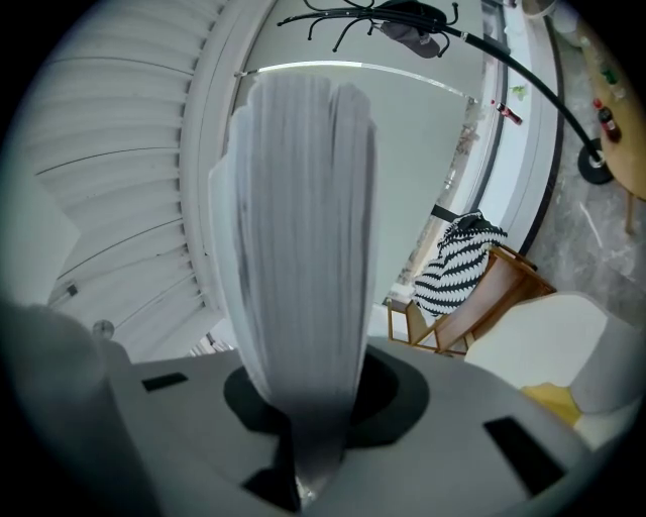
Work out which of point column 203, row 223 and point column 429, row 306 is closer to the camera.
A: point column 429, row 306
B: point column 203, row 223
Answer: A
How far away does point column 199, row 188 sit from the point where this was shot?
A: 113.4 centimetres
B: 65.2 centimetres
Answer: A
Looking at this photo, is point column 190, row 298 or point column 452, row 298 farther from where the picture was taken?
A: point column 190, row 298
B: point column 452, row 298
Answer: A
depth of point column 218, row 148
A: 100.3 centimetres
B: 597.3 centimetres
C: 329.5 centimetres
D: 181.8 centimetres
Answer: A
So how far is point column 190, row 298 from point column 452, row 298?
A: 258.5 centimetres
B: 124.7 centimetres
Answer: A
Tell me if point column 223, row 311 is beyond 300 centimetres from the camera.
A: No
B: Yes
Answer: A
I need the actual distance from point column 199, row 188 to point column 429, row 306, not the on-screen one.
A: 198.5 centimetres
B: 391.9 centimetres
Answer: A
